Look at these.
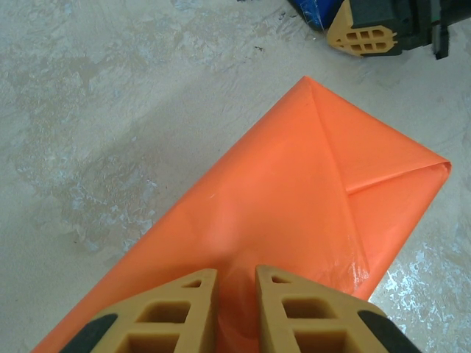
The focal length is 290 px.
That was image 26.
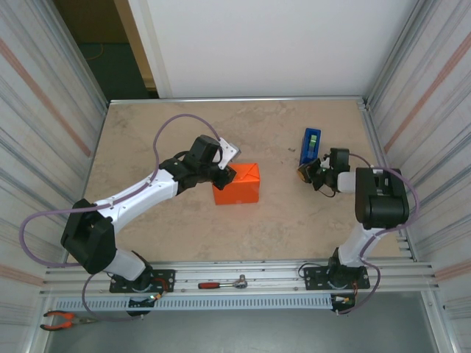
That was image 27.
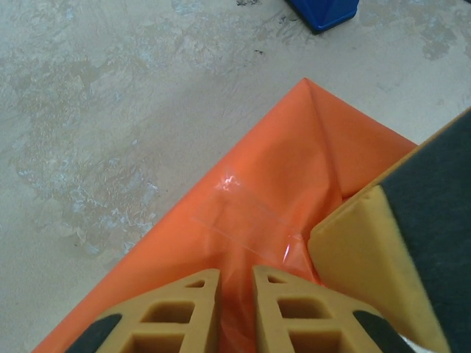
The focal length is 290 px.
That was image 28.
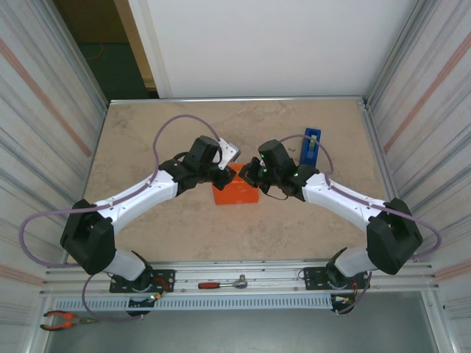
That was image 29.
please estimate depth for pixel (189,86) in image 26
28.6 cm
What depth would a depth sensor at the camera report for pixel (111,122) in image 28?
27.0 cm
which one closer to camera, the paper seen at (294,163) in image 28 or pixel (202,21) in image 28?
the paper seen at (294,163) in image 28
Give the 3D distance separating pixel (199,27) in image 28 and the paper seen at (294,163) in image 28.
26.6 cm
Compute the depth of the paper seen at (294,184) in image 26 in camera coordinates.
10.2 cm
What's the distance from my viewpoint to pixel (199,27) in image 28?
31.3 cm
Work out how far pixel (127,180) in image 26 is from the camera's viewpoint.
25.2 cm
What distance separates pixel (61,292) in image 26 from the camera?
22.1 cm
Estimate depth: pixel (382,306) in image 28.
6.4 cm
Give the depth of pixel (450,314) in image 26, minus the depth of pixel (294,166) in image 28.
13.5 cm
